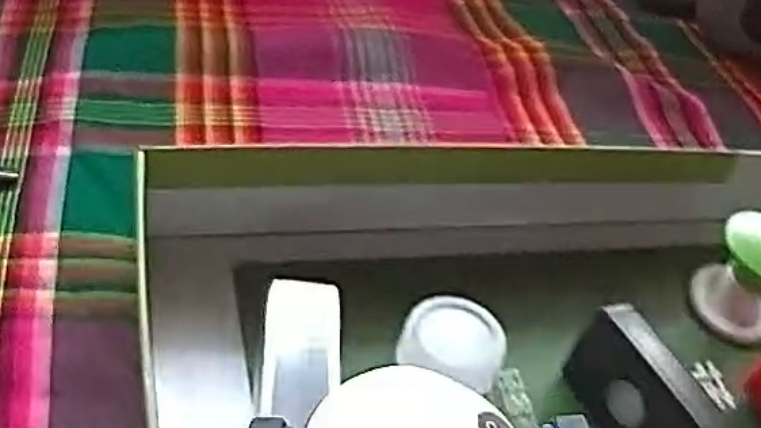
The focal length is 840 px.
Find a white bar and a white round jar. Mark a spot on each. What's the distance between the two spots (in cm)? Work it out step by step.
White bar: at (299, 347), depth ≈ 21.3 cm
White round jar: at (450, 336), depth ≈ 21.7 cm
Offset in the image plane ≈ 3.9 cm
Depth offset = 21.7 - 21.3 = 0.4 cm
Total distance = √(offset in the image plane² + depth offset²) = √(3.9² + 0.4²) = 3.9 cm
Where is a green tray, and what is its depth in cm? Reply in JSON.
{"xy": [198, 336], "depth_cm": 22.1}
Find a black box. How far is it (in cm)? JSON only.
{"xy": [649, 417], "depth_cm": 21.2}
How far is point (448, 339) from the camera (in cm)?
21.6
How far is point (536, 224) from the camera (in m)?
0.277
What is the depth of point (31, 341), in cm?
20.7
